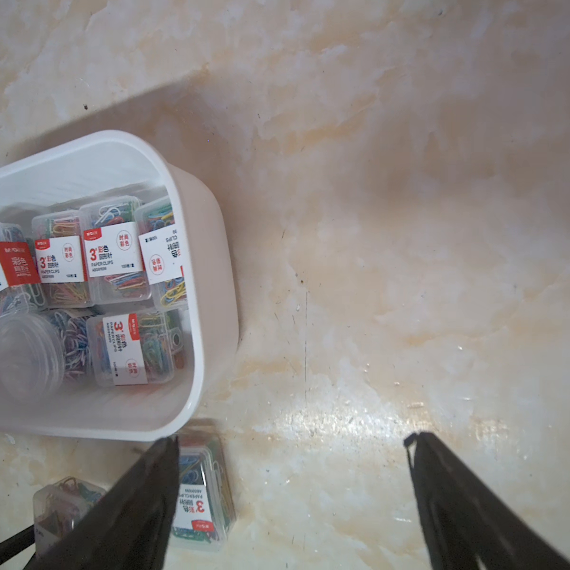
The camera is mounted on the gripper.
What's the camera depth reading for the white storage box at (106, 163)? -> 200 millimetres.
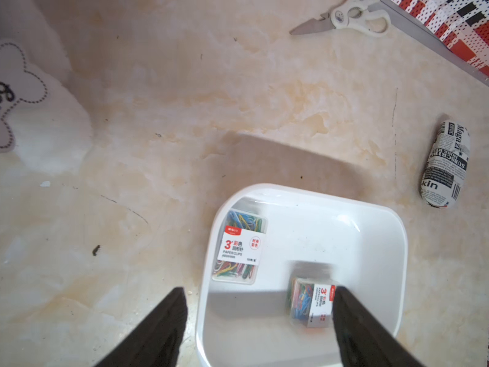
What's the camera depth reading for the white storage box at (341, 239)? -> 293 millimetres.
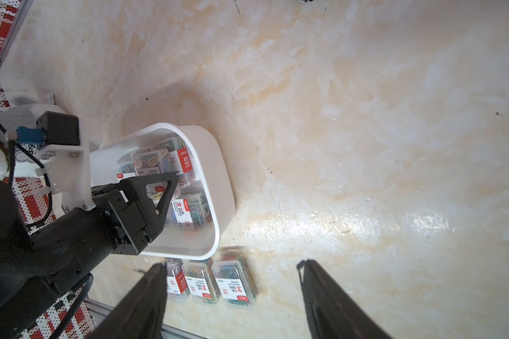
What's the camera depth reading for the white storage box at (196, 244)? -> 284 millimetres.
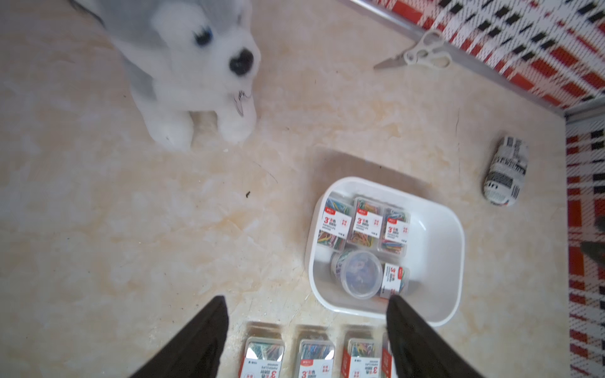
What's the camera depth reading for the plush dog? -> 142 millimetres.
